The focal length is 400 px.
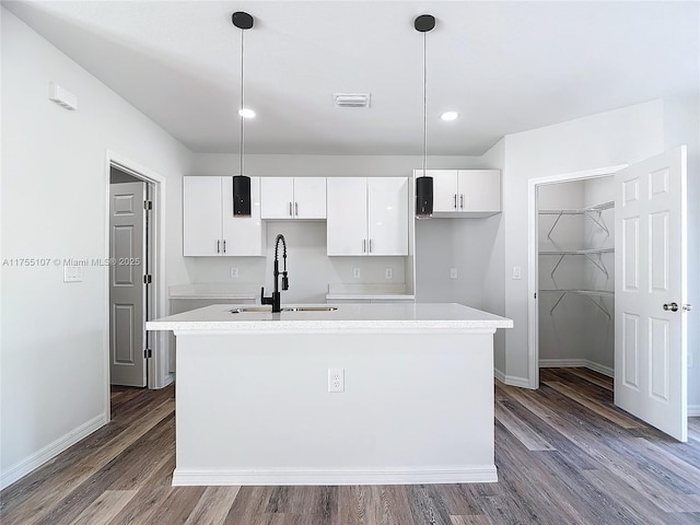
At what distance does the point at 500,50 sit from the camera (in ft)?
7.88

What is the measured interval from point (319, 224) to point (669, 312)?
3.24 m

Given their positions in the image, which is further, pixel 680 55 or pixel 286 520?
pixel 680 55

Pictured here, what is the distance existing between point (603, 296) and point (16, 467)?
5177 mm

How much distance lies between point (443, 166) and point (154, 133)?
3022 millimetres

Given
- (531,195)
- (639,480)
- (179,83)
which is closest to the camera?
(639,480)

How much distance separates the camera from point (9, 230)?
2084 millimetres

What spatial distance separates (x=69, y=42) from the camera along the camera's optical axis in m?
2.33

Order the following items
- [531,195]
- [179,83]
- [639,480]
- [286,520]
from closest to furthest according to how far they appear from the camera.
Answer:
[286,520] → [639,480] → [179,83] → [531,195]

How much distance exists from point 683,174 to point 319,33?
2441 mm

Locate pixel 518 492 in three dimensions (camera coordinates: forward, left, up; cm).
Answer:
(202, -86, -117)

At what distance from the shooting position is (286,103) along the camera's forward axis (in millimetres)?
3170

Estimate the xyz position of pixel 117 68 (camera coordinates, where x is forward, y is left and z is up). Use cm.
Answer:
(263, 154, 129)

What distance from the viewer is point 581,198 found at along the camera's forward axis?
454 cm

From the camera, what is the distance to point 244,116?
3.43m

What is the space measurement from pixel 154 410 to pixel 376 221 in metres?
2.68

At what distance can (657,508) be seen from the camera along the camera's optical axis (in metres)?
1.90

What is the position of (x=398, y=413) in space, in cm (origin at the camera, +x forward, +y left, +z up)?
(212, -26, -81)

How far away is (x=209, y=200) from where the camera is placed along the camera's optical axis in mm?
4230

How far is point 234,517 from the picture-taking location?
5.99 feet

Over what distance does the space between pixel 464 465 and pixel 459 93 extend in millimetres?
2526

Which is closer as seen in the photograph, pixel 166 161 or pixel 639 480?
pixel 639 480

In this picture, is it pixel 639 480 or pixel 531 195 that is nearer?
pixel 639 480
